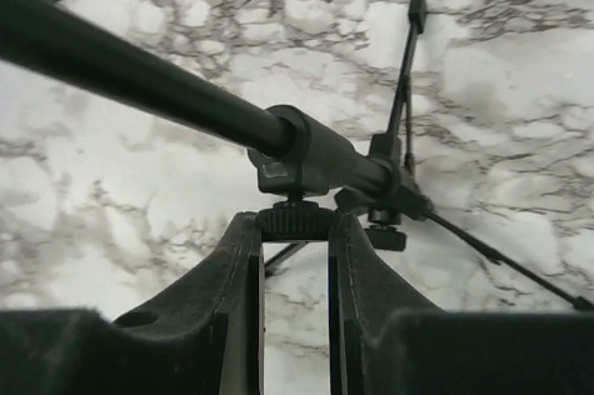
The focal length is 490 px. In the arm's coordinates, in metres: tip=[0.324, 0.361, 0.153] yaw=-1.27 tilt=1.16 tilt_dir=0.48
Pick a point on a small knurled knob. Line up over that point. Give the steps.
Small knurled knob: at (297, 220)
Where the gripper would land: (302, 227)
Error right in the image ≈ 0.007 m
Error up in the image ≈ 0.000 m
Image right, in the arm's axes = (cos(yaw), sin(yaw)) = (cos(-1.27), sin(-1.27)) = (0.296, -0.955)
Image up, in the arm's axes = (-sin(yaw), cos(yaw)) = (0.955, 0.296)
Move = error right × image right + error up × image up = 0.007 × (0.296, -0.955) + 0.000 × (0.955, 0.296) = (0.002, -0.007) m
Target = tip + move = (0.324, 0.361) + (0.002, -0.007) = (0.326, 0.354) m
Length of the move = √(0.002² + (-0.007)²) = 0.007 m
Lined up to begin with (within 0.02 m)? 0.007 < 0.02, so yes
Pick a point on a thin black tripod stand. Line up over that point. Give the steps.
Thin black tripod stand: at (319, 158)
Where the gripper would land: (302, 227)
Error right in the image ≈ 0.014 m
Error up in the image ≈ 0.017 m
Image right, in the arm's axes = (cos(yaw), sin(yaw)) = (cos(-1.27), sin(-1.27)) = (0.296, -0.955)
Image up, in the arm's axes = (-sin(yaw), cos(yaw)) = (0.955, 0.296)
Move = error right × image right + error up × image up = 0.014 × (0.296, -0.955) + 0.017 × (0.955, 0.296) = (0.020, -0.008) m
Target = tip + move = (0.324, 0.361) + (0.020, -0.008) = (0.344, 0.353) m
Length of the move = √(0.020² + (-0.008)²) = 0.022 m
Lined up to begin with (within 0.02 m)? 0.022 ≥ 0.02, so no
